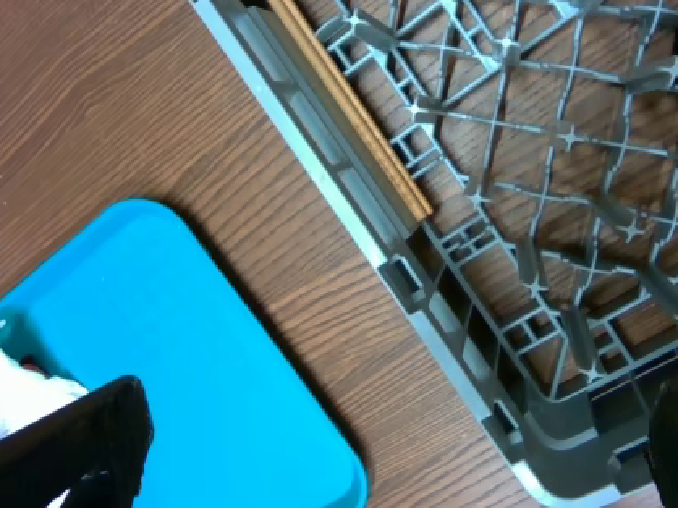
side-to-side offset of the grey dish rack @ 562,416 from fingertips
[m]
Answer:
Roughly 0.101 metres right for the grey dish rack @ 562,416.
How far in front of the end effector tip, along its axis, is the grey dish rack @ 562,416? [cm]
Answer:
About 17.4 centimetres along the axis.
